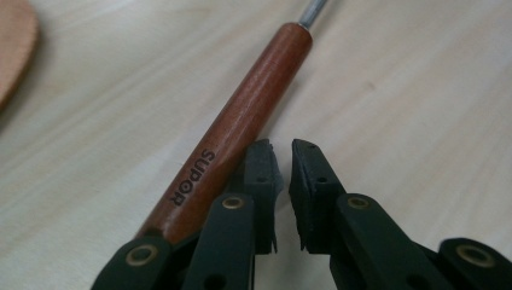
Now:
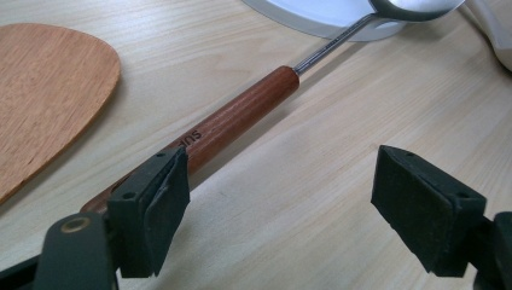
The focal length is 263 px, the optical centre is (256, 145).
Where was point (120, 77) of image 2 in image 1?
[40, 36]
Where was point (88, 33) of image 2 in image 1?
out of view
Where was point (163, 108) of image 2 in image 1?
[102, 68]
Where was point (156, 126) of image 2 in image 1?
[95, 92]
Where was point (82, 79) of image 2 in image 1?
out of view
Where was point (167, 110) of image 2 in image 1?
[107, 71]
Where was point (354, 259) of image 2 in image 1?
hidden
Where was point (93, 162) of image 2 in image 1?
[22, 145]
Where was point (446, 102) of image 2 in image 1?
[462, 19]
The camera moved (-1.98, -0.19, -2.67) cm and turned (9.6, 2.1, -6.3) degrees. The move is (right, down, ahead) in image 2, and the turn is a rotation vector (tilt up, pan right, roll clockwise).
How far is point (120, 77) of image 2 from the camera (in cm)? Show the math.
Match in image 1: (40, 36)
Lens distortion: small
Without the rotation = (40, 36) rotated by (-9.6, -2.1, 6.3) degrees = (48, 60)
Parallax in x = 48 − 120 = -72 px
Pixels from centre = 48 − 256 = -208 px
Depth = (focal length × move right − pixels from centre × move ahead) ÷ parallax = (263 × (-1.98) − (-208) × (-2.67)) ÷ (-72) = (-520.74 − 555.36) ÷ (-72) = -1076.1 ÷ (-72) = 14.9 cm
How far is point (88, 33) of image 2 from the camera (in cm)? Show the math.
Match in image 1: out of view, so can't triangulate
Depth ≈ 16.6 cm
